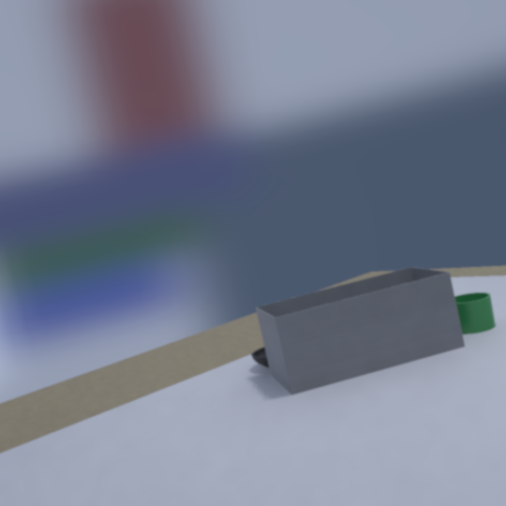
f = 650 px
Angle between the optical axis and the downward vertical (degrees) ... 85°
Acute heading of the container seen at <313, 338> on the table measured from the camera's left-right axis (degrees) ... 13°
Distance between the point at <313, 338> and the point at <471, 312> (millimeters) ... 299mm
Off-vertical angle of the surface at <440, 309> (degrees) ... 0°
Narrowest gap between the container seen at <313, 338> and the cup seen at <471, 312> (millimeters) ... 29mm
